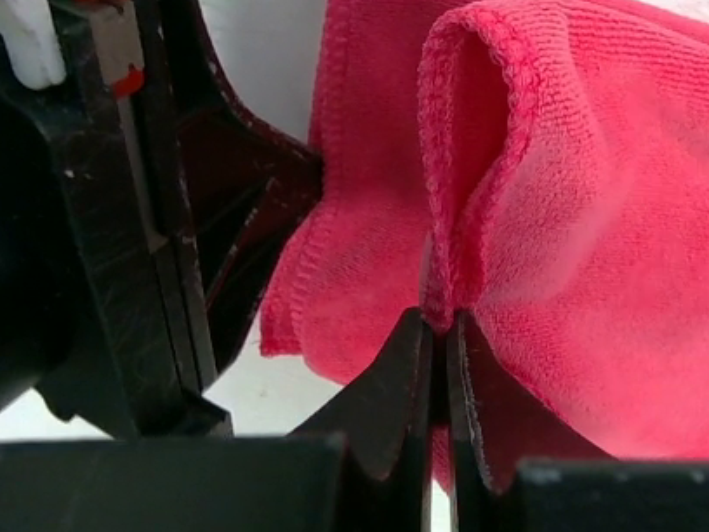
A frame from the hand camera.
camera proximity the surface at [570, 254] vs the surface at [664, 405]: The surface at [570, 254]
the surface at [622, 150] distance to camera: 168 millimetres
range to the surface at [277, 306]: 232 millimetres
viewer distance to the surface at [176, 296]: 124 millimetres
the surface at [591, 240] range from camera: 177 millimetres
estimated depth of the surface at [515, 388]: 96 millimetres
